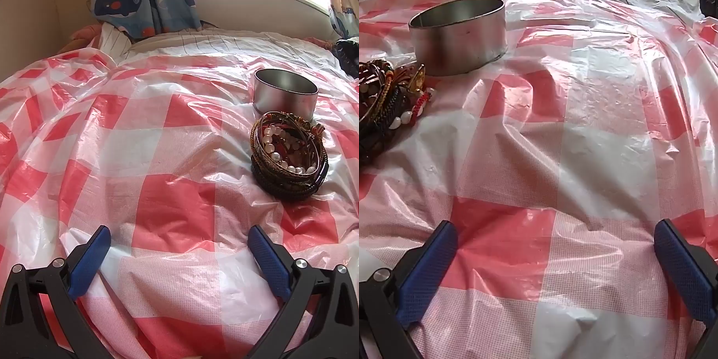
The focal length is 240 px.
What's the z-distance of point 484,63 from the camera? [millimetres] Tell me briefly.

The depth is 196 mm.

What's the z-distance of point 409,121 from the camera? [millimetres] Tell me briefly.

The depth is 141 mm.

What's the z-distance of point 463,148 from the camera? [millimetres] Tell me briefly.

The depth is 134 mm.

What's the z-distance of point 629,81 from the camera? [millimetres] Tell me briefly.

The depth is 172 mm.

What's the z-distance of point 399,221 from the camera? [millimetres] Tell me briefly.

The depth is 106 mm.

What's the z-distance of point 611,153 from the camera? [millimetres] Tell me briefly.

The depth is 129 mm.

